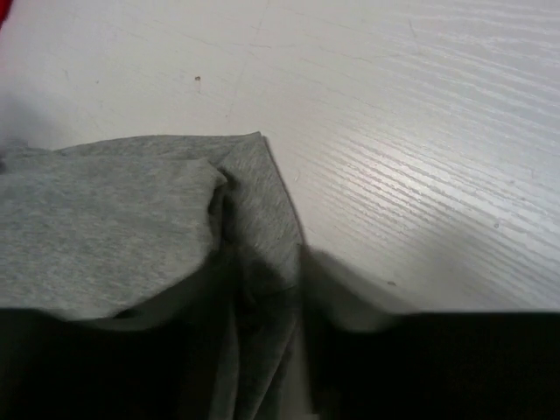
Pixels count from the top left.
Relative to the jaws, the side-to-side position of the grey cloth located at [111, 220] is 76mm to the left.
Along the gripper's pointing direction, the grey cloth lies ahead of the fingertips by 20mm.
